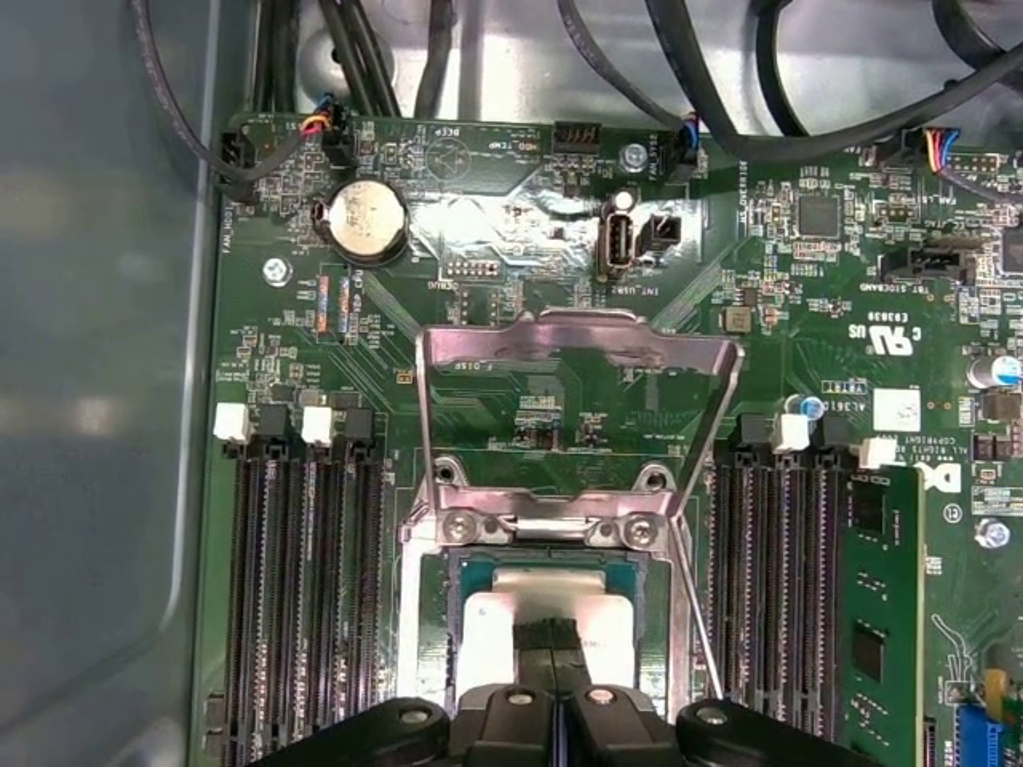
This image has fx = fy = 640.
<question>To centre the motherboard @ [836, 456] in a zoomed-in view, which direction should the view window pan, left or right?</question>
<answer>right</answer>
<question>Suppose another picture is butted against this photo's right edge. Is the motherboard @ [836, 456] nearer that shared border than the opposite edge?</question>
<answer>yes</answer>
